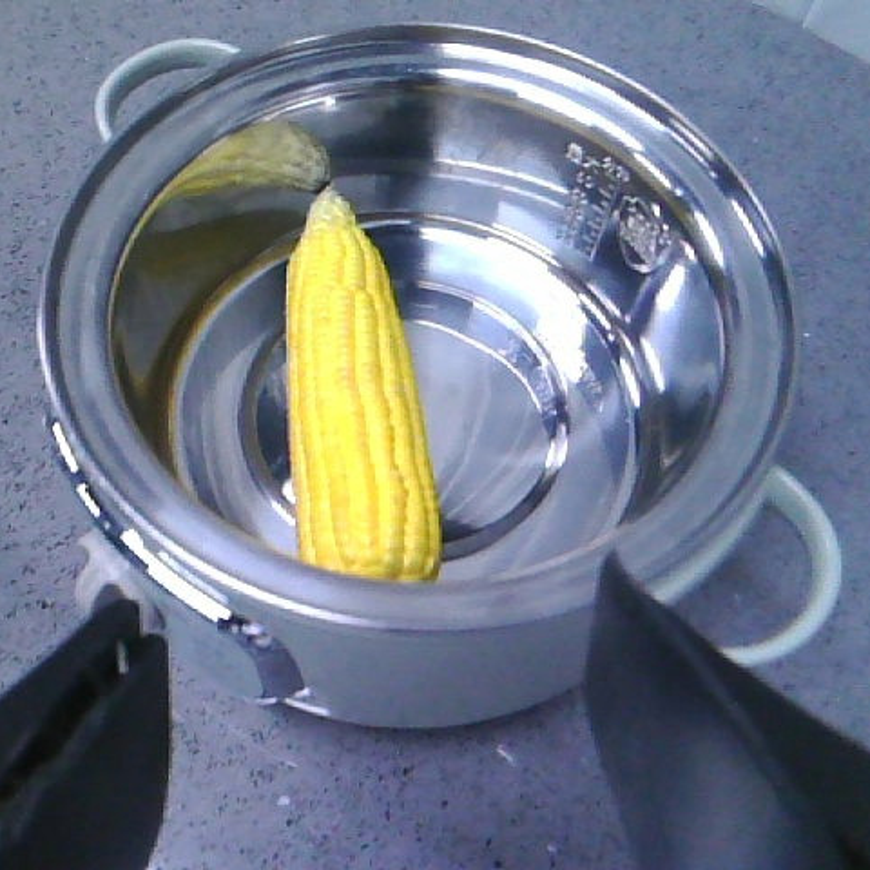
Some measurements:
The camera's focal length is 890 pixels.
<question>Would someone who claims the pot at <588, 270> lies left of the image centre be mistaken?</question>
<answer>yes</answer>
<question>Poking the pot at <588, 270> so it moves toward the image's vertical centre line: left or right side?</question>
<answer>right</answer>
